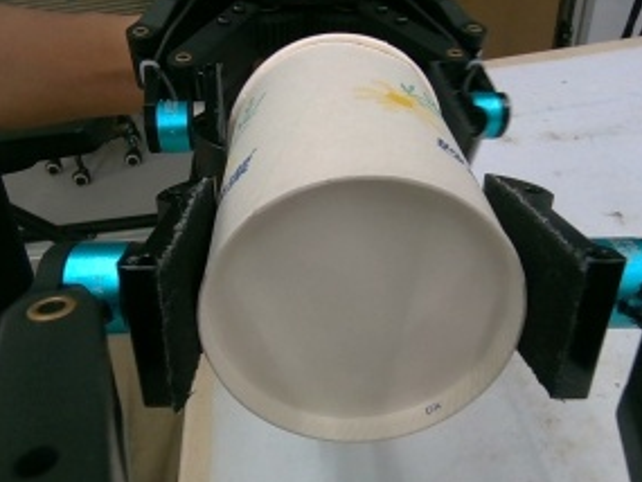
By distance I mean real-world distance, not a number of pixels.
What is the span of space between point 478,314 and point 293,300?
31 millimetres

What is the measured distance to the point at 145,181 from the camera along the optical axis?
1711 millimetres

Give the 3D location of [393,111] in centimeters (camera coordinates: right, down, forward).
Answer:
(1.3, -2.4, 9.2)

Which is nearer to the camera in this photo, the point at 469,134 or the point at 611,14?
the point at 469,134

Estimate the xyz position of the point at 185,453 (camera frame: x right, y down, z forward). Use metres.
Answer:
(-0.060, 0.094, 0.213)

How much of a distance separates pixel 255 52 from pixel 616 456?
21.0 centimetres

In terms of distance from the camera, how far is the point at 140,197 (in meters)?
1.622

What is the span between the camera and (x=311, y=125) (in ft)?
0.288

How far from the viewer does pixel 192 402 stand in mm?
235

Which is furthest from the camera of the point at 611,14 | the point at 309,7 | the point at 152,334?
the point at 611,14

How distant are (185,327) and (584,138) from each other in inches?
16.29

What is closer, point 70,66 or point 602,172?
point 70,66

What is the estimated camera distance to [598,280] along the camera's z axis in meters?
0.072

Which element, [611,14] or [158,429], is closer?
[158,429]

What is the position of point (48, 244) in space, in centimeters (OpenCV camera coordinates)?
(-80.9, 1.0, 142.4)

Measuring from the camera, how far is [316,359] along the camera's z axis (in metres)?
0.087

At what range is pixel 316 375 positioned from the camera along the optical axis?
3.45 inches

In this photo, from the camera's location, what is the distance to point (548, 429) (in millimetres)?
205

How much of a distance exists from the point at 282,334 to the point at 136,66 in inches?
4.93

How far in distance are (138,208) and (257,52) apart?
1.487 meters

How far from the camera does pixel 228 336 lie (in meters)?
0.083

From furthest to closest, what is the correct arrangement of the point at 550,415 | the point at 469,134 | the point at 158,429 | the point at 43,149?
the point at 43,149 > the point at 158,429 > the point at 550,415 > the point at 469,134

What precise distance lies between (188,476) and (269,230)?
6.77 inches
